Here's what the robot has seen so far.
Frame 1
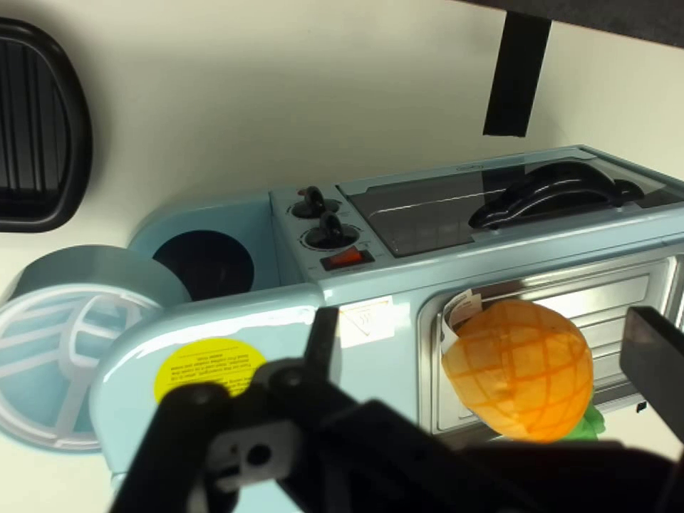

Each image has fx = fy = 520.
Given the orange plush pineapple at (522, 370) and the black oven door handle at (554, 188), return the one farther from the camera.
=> The black oven door handle
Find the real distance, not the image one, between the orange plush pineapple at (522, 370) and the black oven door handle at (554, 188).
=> 5 in
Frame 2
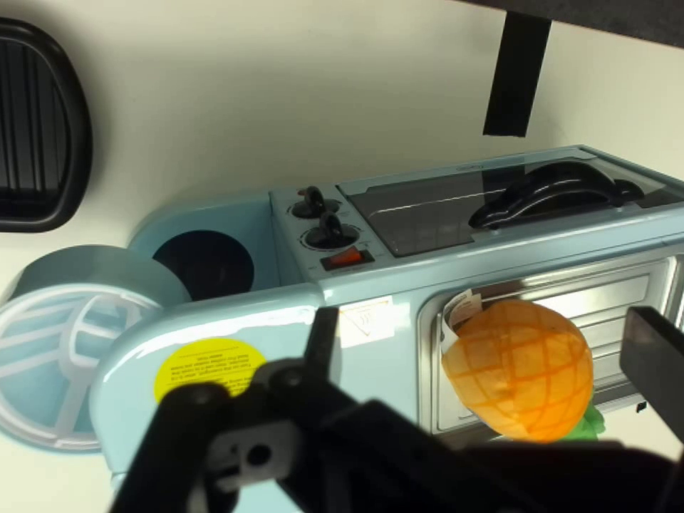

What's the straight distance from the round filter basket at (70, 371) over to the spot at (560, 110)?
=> 19 in
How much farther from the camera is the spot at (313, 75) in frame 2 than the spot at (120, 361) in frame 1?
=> 6 in
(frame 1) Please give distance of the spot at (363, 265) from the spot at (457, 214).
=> 4 in
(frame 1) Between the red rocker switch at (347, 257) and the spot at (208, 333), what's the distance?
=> 4 in
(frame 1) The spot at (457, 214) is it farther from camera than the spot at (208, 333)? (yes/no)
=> Yes
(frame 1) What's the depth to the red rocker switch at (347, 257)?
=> 13 in
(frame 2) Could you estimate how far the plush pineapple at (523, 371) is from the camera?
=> 12 in
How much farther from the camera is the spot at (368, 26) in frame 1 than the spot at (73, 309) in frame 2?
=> 4 in
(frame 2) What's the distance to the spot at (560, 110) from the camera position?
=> 20 in
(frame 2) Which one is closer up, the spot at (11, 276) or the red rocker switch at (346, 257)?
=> The red rocker switch at (346, 257)
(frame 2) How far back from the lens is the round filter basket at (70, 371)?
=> 14 in
